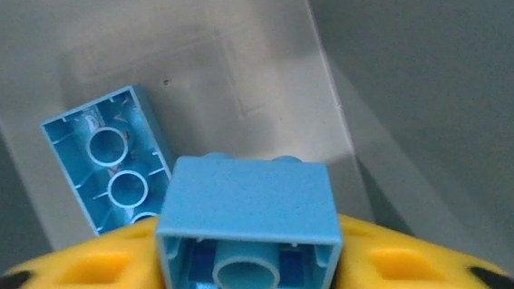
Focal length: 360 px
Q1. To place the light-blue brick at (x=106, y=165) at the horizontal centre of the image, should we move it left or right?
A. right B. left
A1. A. right

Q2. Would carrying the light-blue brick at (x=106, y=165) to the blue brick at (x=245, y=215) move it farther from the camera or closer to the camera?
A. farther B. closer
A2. B. closer

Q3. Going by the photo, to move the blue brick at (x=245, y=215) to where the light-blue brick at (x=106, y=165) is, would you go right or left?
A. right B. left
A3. B. left

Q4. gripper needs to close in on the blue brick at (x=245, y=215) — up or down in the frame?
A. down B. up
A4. B. up

